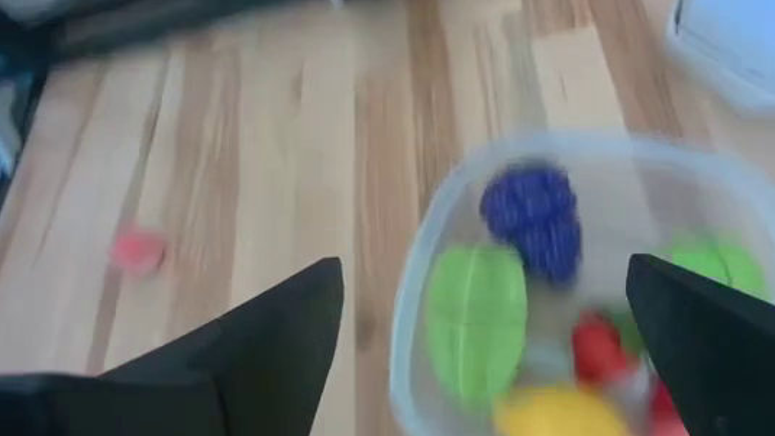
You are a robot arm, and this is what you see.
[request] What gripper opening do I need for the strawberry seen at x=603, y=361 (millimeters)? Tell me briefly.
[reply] Edge to edge, the strawberry seen at x=603, y=361 spans 23 mm.
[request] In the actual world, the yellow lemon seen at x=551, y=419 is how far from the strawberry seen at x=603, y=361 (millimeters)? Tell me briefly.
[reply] The yellow lemon seen at x=551, y=419 and the strawberry seen at x=603, y=361 are 34 mm apart.
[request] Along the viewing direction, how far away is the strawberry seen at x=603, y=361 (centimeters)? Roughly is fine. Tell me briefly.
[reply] From the viewpoint of this photo, the strawberry seen at x=603, y=361 is 20 cm away.
